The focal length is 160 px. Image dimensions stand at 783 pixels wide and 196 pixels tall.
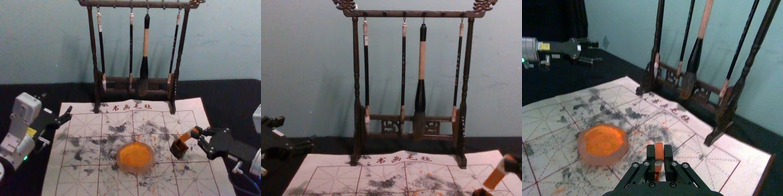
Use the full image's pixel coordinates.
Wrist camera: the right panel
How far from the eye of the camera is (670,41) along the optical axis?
0.553 m

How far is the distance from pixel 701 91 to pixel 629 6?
19.25 inches

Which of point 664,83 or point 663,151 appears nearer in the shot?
point 663,151

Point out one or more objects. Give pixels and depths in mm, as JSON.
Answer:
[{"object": "block", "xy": [659, 152], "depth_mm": 151}]

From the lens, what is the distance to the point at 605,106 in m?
0.431

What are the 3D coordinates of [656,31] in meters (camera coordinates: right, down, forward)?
(0.012, -0.174, 0.423)

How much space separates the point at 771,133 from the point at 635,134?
0.328 m

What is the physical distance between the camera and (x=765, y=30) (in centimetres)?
24.9

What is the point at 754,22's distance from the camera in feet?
1.205

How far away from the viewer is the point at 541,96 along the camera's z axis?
440 millimetres

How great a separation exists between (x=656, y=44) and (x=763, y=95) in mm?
302

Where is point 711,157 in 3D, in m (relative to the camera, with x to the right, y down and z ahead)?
(0.117, 0.116, 0.312)

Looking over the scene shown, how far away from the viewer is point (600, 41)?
0.887m

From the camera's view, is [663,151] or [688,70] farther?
[688,70]

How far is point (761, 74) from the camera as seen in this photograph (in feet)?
1.251

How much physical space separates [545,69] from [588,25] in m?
0.631

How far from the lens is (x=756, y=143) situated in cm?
35.3

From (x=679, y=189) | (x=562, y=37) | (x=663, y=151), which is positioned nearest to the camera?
(x=679, y=189)
